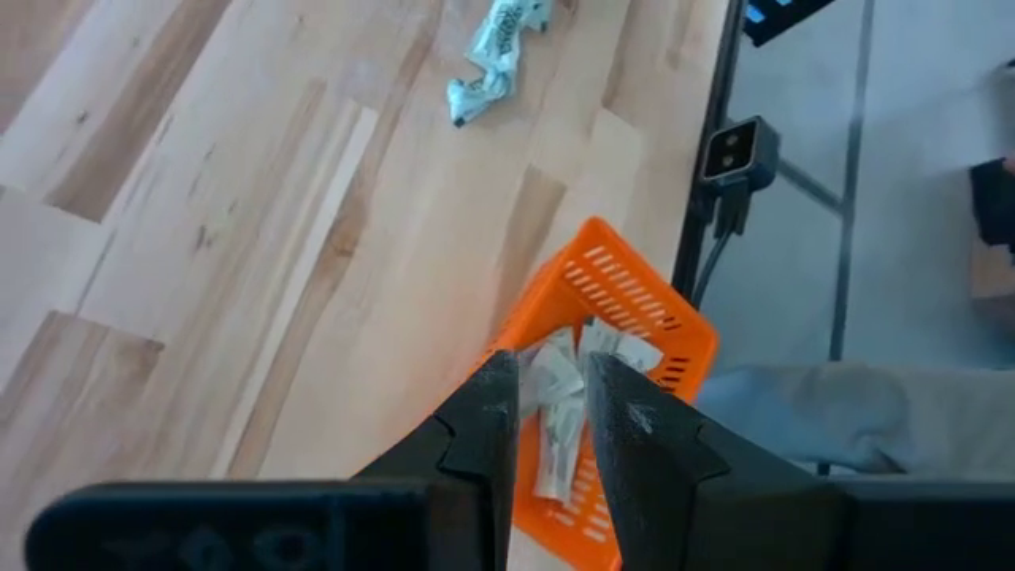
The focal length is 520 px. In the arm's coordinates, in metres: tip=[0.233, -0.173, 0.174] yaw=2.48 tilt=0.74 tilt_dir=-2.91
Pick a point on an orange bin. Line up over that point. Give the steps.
Orange bin: pixel (597, 279)
Spot straight below the gripper: (358, 391)
Offset right in the picture ≈ 0.129 m
Offset up in the picture ≈ 0.065 m
Picture right, in the arm's axes = (cos(yaw), sin(yaw)) = (cos(2.48), sin(2.48)) = (-0.789, 0.614)
Picture up, in the arm's axes = (-sin(yaw), cos(yaw)) = (-0.614, -0.789)
Move = offset right × picture right + offset up × picture up = 0.129 × (-0.789, 0.614) + 0.065 × (-0.614, -0.789) = (-0.142, 0.028) m
Target = tip + move = (0.233, -0.173) + (-0.142, 0.028) = (0.091, -0.145) m
Length of the move = √((-0.142)² + 0.028²) = 0.145 m
Lined up already (within 0.02 m)? 0.145 ≥ 0.02, so no
